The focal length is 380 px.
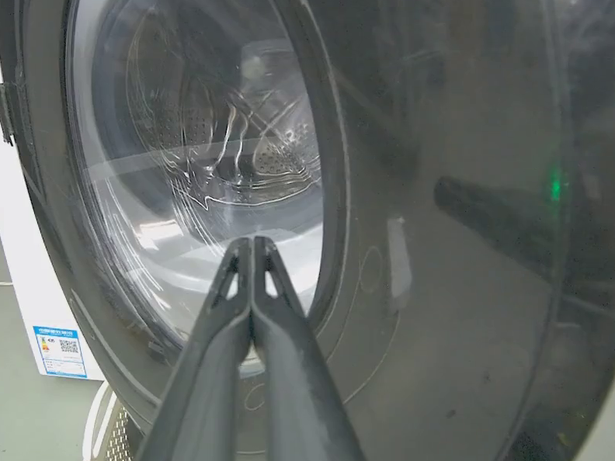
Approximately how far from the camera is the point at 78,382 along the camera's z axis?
608 millimetres

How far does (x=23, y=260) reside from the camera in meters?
0.46

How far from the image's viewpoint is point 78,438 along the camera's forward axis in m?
0.53

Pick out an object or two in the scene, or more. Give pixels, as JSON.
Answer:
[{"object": "door", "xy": [467, 191]}]

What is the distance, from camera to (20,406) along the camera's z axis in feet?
1.80

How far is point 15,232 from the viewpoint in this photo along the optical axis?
0.44 m
